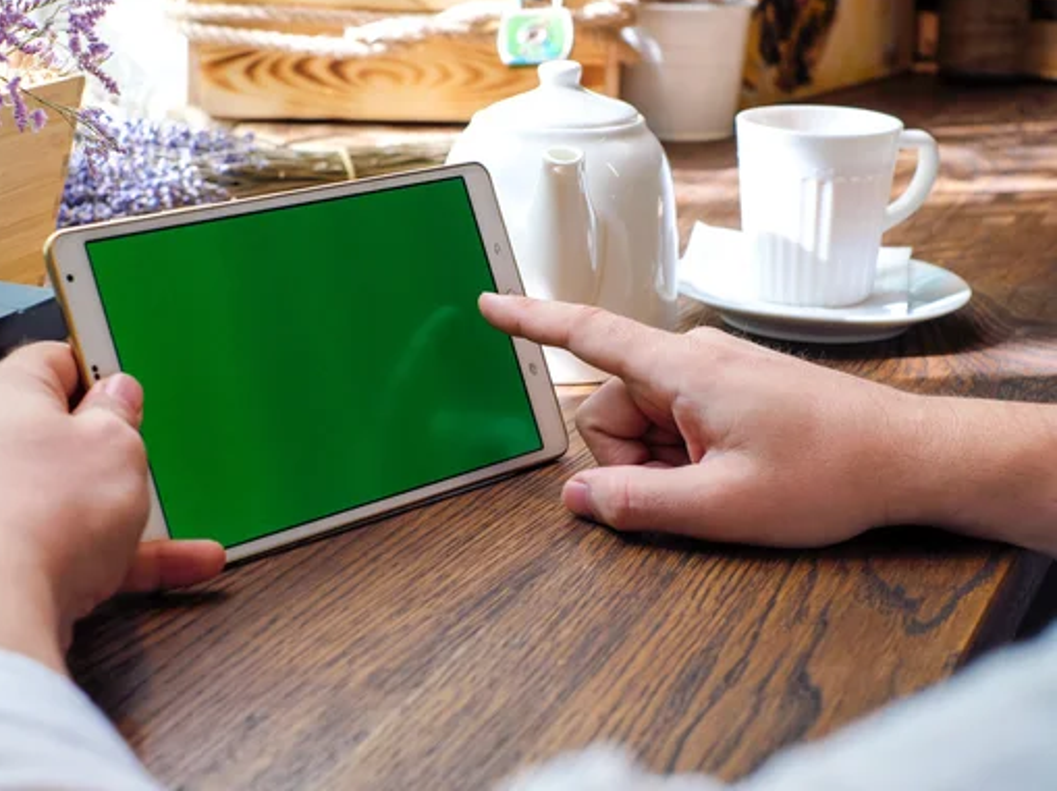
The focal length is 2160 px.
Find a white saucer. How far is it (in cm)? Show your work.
Pixel: (844, 320)
Endpoints: (682, 293), (968, 299)
Size in pixels = √((968 − 682)² + (299 − 293)²) = 286 px
Actual size ≈ 15.3 cm
Depth = focal length × actual size ÷ size in pixels = 2160 × 15.3 ÷ 286 = 115.6 cm
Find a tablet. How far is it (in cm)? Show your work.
Pixel: (312, 351)
Endpoints: (75, 343), (545, 364)
Size in pixels = √((545 − 75)² + (364 − 343)²) = 470 px
Actual size ≈ 20.3 cm
Depth = focal length × actual size ÷ size in pixels = 2160 × 20.3 ÷ 470 = 93.3 cm
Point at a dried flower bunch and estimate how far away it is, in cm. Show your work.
Pixel: (212, 169)
Endpoints: (67, 181), (449, 148)
Size in pixels = √((449 − 67)² + (181 − 148)²) = 383 px
Actual size ≈ 23.6 cm
Depth = focal length × actual size ÷ size in pixels = 2160 × 23.6 ÷ 383 = 133.1 cm
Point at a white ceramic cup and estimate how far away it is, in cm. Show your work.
Pixel: (823, 198)
Endpoints: (792, 304), (850, 108)
Size in pixels = √((850 − 792)² + (304 − 108)²) = 204 px
Actual size ≈ 10.8 cm
Depth = focal length × actual size ÷ size in pixels = 2160 × 10.8 ÷ 204 = 114.4 cm
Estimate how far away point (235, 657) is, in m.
0.844
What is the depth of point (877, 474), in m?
0.906
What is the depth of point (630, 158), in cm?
106.9
